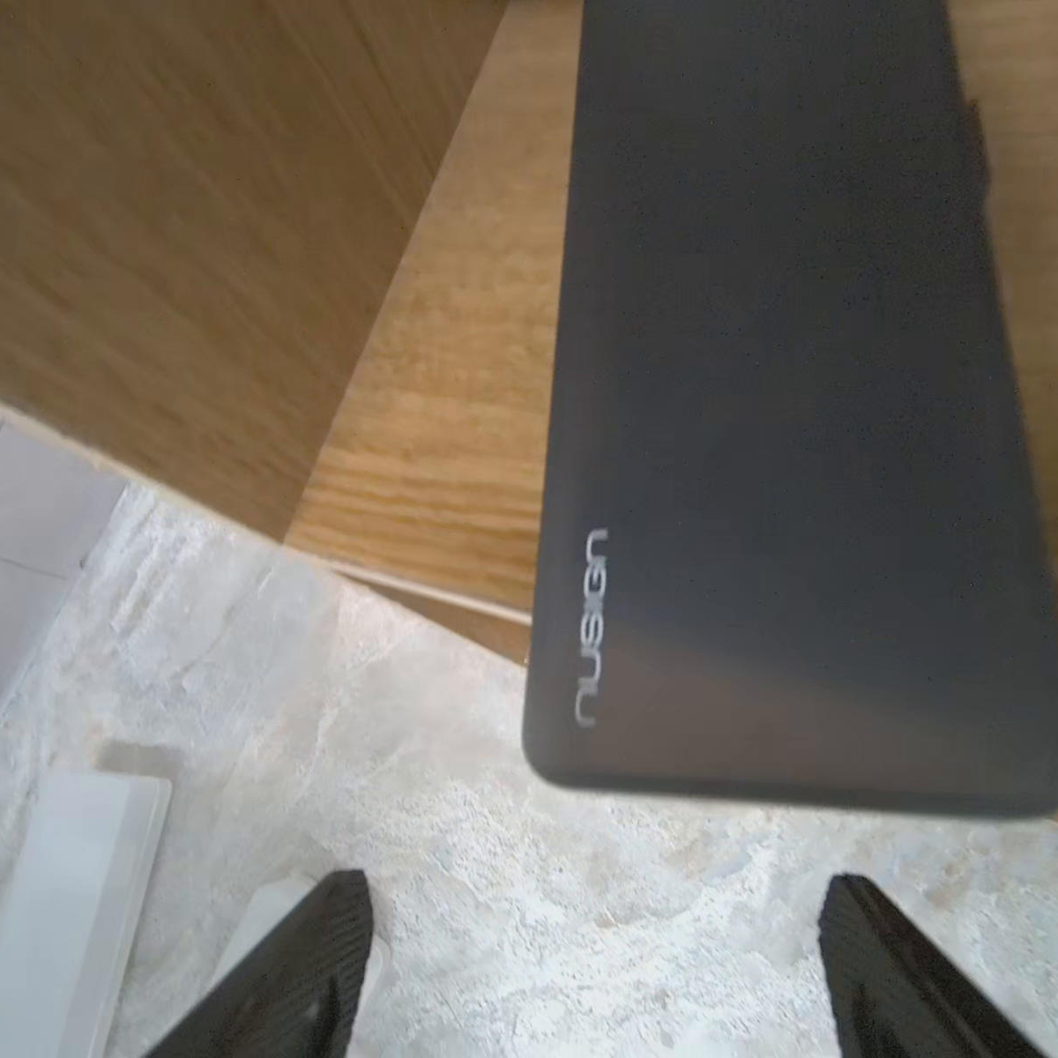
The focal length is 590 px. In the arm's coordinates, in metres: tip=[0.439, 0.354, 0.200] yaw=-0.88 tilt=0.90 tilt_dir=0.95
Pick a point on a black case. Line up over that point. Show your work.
Black case: pixel (778, 412)
Where the gripper would land: (729, 842)
Error right in the picture ~ 0.034 m
Error up in the picture ~ 0.065 m
Picture right, in the arm's axes = (cos(yaw), sin(yaw)) = (cos(-0.88), sin(-0.88)) = (0.637, -0.771)
Picture up, in the arm's axes = (-sin(yaw), cos(yaw)) = (0.771, 0.637)
Move = error right * picture right + error up * picture up = 0.034 * (0.637, -0.771) + 0.065 * (0.771, 0.637) = (0.072, 0.015) m
New position = tip + move = (0.439, 0.354) + (0.072, 0.015) = (0.511, 0.369) m
Length of the move = sqrt(0.072**2 + 0.015**2) = 0.074 m
Lined up before moving (within 0.02 m)? 0.074 >= 0.02, so no
